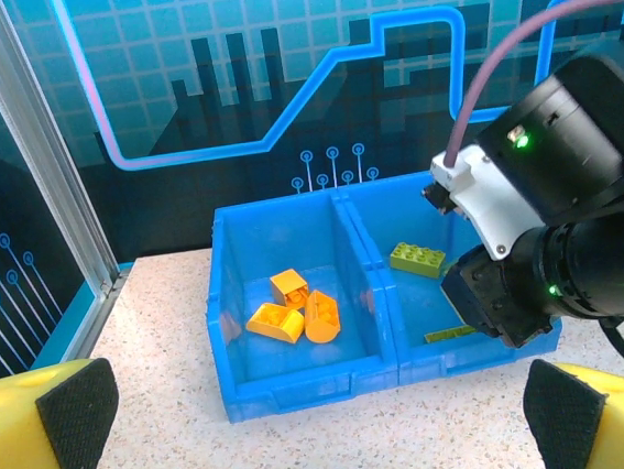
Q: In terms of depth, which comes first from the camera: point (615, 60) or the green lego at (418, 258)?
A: Point (615, 60), I think.
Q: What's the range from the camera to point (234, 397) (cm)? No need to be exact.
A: About 36 centimetres.
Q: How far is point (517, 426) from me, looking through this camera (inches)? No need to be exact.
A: That's 14 inches.
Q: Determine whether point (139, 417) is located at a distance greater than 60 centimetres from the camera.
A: No.
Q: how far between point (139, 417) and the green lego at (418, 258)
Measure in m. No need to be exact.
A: Roughly 0.36 metres.
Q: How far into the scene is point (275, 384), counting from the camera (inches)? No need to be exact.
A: About 15 inches from the camera.
